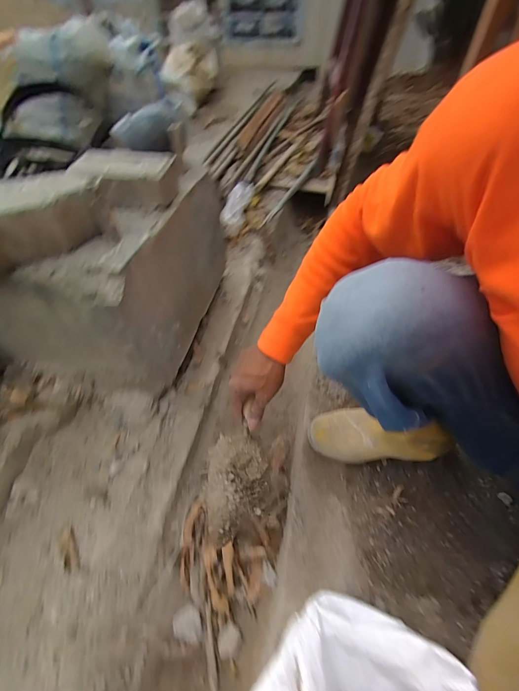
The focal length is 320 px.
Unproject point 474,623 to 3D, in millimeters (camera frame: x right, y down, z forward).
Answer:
(288, 372, 430)

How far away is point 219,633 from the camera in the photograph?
1.824ft

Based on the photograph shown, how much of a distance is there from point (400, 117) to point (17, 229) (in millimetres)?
2438

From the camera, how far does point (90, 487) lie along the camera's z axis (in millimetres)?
569

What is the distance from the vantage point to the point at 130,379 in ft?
1.99

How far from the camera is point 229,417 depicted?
2.602ft

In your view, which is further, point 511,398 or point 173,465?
point 173,465

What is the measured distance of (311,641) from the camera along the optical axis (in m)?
0.39

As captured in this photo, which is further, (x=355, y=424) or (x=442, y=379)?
(x=355, y=424)

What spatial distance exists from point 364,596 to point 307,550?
0.10 metres

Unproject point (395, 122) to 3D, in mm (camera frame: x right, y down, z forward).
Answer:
(876, -1431, 2062)

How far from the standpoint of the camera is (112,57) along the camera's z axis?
4.806ft

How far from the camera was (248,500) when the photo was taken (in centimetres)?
47.7

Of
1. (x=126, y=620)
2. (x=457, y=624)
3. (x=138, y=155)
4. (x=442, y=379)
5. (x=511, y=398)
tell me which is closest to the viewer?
(x=442, y=379)

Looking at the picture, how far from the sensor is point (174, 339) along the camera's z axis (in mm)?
668

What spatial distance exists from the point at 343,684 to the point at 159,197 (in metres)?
0.77

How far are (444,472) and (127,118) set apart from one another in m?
0.90

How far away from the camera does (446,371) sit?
0.25 m

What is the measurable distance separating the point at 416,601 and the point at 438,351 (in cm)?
43.2

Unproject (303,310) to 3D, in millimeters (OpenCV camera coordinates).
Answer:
(62, -50, 454)

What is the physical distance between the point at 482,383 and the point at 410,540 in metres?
0.36

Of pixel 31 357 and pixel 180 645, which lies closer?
pixel 180 645

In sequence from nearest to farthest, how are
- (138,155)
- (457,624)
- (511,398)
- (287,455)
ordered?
(511,398) < (457,624) < (138,155) < (287,455)
